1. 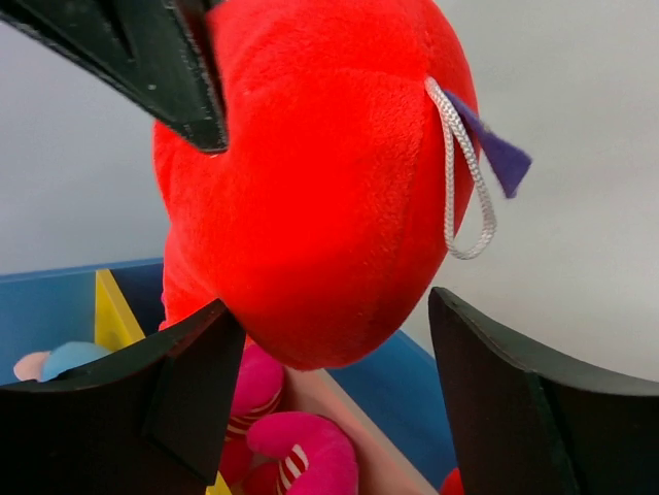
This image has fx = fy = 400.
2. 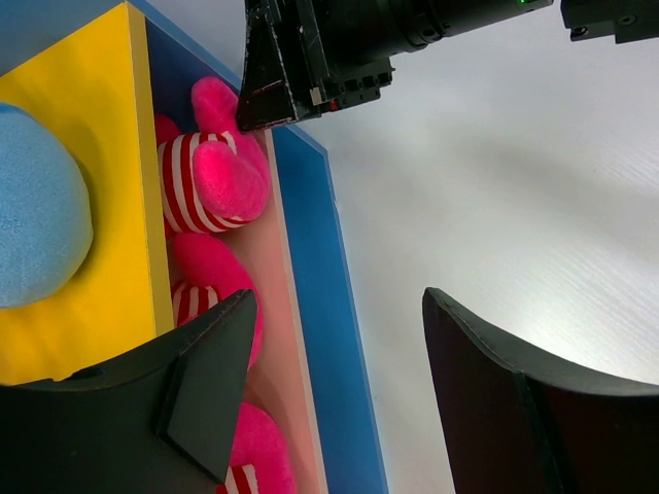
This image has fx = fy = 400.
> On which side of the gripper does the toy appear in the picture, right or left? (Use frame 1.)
left
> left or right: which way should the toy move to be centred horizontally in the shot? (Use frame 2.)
right
